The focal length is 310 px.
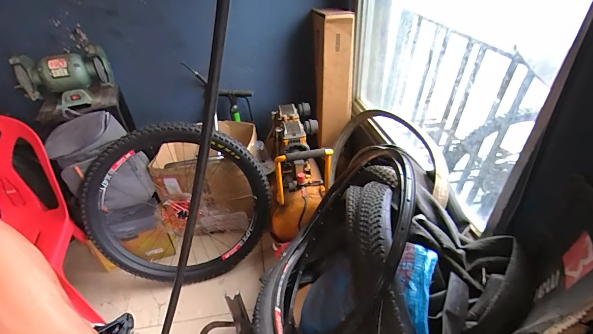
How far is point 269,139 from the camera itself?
172.2cm

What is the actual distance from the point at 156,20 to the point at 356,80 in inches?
37.25

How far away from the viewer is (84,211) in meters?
1.208

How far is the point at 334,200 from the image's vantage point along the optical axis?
1.244 m

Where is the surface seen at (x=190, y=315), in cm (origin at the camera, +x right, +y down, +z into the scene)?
(-47.3, 65.9, 140.0)

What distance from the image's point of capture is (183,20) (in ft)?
4.406

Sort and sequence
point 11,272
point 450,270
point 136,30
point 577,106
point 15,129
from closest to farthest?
1. point 11,272
2. point 577,106
3. point 450,270
4. point 15,129
5. point 136,30

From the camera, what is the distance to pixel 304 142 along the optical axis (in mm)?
1383

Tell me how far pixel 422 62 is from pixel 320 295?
824 mm

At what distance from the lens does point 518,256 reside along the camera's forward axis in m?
0.611

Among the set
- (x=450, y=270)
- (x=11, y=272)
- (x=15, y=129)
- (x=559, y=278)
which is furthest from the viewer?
(x=15, y=129)

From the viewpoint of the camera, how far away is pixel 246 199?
4.654ft

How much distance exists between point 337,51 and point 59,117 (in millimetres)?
1176

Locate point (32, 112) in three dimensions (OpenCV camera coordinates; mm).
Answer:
(-1245, -256, 1478)

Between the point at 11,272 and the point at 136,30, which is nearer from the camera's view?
the point at 11,272

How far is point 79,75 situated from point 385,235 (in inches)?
51.89

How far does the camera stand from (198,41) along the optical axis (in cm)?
139.4

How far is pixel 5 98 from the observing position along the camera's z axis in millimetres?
1436

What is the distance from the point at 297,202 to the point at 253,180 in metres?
0.210

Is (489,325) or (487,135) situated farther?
(487,135)

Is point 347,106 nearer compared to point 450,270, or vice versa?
point 450,270

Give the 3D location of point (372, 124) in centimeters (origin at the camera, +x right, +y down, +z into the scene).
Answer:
(34.0, -19.0, 140.3)

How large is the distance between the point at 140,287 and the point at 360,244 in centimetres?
118.6
